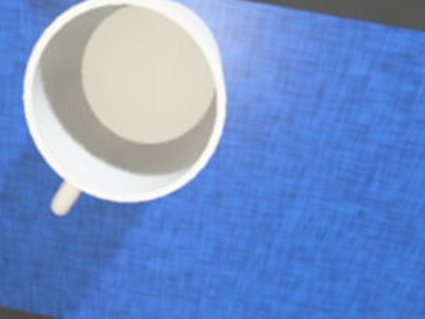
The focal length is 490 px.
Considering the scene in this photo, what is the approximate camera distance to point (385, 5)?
0.989 ft

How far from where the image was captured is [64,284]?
352 mm

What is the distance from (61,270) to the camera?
34.9cm

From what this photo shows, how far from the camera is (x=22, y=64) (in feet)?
1.00

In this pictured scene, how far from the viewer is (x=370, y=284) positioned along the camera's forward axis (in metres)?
0.35

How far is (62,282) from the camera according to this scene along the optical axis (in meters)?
0.35

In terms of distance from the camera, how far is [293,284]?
13.83 inches
